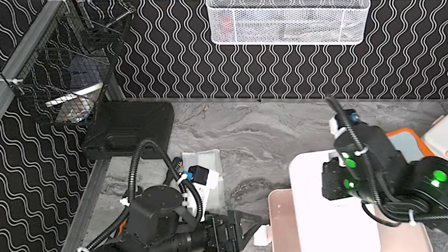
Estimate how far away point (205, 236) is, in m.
0.595
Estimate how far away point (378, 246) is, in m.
0.702
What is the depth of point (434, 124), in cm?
98.5
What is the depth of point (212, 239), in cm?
59.0
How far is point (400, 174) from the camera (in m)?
0.502
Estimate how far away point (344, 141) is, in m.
0.513
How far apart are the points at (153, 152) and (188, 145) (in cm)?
11.3
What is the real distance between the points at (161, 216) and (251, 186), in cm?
52.8
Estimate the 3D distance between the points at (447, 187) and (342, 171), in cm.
17.8
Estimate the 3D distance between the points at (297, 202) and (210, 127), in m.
0.551
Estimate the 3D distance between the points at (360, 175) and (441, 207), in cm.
11.0
